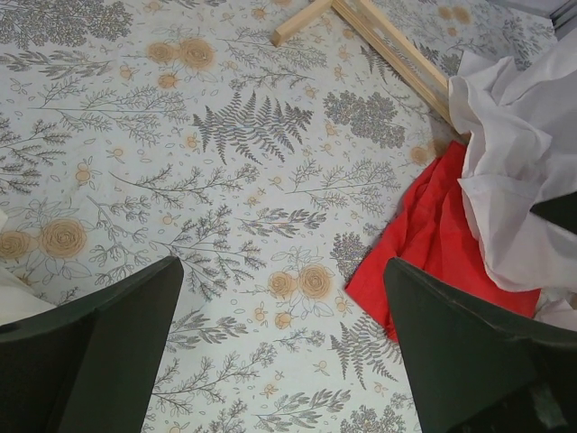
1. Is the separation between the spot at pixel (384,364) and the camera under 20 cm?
No.
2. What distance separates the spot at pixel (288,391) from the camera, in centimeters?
36.3
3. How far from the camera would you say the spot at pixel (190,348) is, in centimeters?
34.3
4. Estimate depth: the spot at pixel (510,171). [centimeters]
48.7
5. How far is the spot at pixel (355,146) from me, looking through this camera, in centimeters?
47.5
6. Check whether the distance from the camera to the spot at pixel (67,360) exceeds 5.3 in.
No.
